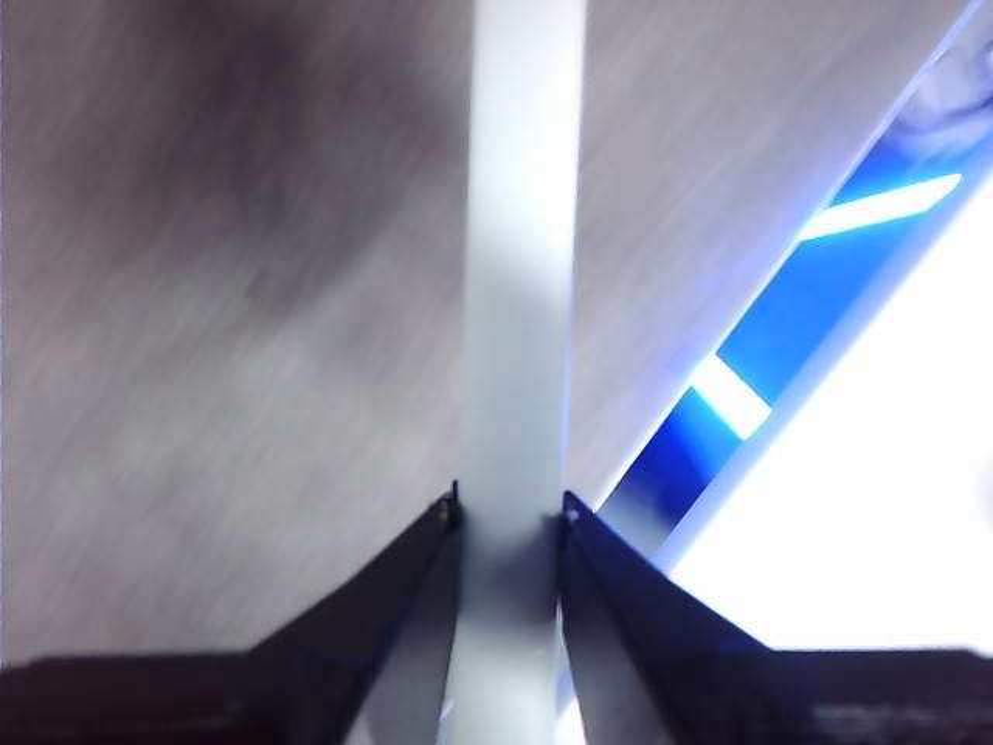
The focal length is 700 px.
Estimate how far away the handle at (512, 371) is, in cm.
11.1
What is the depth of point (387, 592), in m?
0.08
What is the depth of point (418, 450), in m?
0.26
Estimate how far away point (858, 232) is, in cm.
24.9
